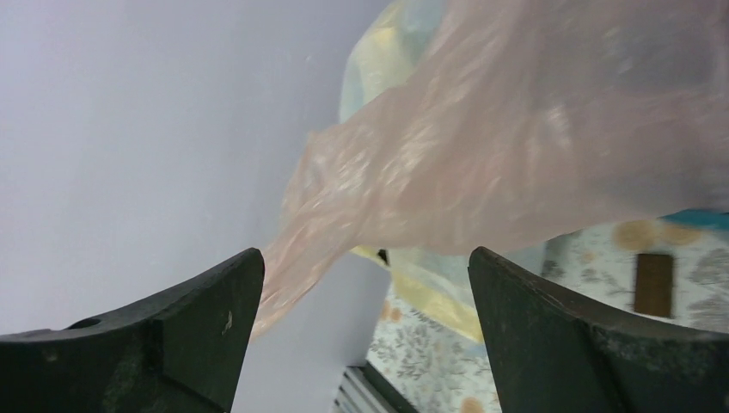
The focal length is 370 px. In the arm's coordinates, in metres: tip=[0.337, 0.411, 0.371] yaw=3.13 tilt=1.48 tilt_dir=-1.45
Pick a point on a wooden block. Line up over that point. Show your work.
Wooden block: at (654, 264)
Where the gripper would land: (702, 349)
Error right in the picture ≈ -0.005 m
Error up in the picture ≈ 0.079 m
Picture right, in the arm's axes = (cos(yaw), sin(yaw)) = (cos(3.13), sin(3.13)) = (-1.000, 0.012)
Picture up, in the arm's axes = (-sin(yaw), cos(yaw)) = (-0.012, -1.000)
Move = error right · picture right + error up · picture up = -0.005 · (-1.000, 0.012) + 0.079 · (-0.012, -1.000) = (0.004, -0.079) m
Goal = tip + move = (0.337, 0.411) + (0.004, -0.079) = (0.341, 0.332) m
Distance to move = √(0.004² + (-0.079)²) = 0.079 m
Lined up to begin with (within 0.02 m)? 0.079 ≥ 0.02, so no
